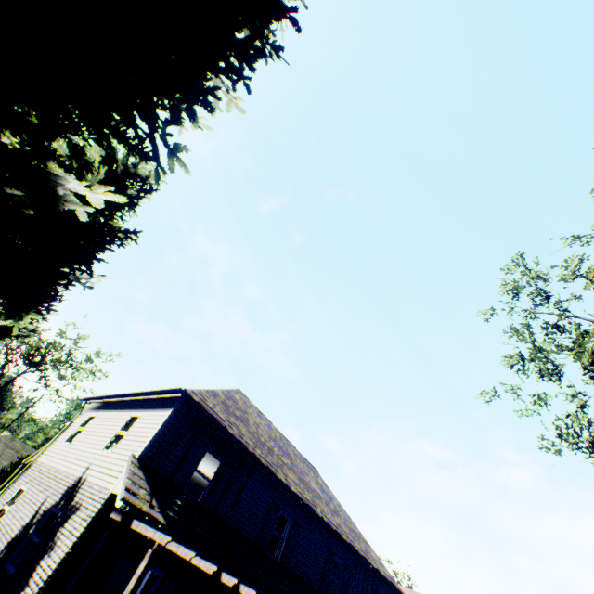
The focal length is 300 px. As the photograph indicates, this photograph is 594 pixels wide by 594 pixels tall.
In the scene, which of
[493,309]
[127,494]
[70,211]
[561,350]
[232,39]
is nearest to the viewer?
[232,39]

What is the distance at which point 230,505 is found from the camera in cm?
1157

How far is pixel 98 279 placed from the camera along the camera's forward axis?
736 centimetres

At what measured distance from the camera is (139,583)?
20.4 ft

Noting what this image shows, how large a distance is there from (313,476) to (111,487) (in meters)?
14.4

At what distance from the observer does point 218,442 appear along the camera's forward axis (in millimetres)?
11812

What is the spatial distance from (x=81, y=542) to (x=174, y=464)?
9.49 feet

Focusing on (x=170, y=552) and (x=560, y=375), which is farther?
(x=560, y=375)

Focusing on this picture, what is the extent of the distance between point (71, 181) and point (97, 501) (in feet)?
34.9

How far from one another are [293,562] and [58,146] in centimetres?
1717

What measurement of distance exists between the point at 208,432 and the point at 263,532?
16.4 ft

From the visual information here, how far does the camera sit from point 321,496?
712 inches

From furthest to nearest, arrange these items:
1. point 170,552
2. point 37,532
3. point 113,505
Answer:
point 37,532 → point 113,505 → point 170,552

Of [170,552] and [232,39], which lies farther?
[170,552]

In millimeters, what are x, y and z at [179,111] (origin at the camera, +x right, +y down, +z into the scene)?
(-930, -1466, 2352)

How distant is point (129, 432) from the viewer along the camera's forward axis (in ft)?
37.1

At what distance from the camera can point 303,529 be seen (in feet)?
46.3

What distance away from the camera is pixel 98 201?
2.19 m

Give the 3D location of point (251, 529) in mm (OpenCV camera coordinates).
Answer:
(-1822, 9412, 12023)

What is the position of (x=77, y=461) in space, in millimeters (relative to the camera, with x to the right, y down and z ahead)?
(-8742, 6561, 11828)

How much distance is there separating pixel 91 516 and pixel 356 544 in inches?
593

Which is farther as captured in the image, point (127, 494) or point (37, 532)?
point (37, 532)

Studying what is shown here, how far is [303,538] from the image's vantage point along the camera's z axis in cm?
1393
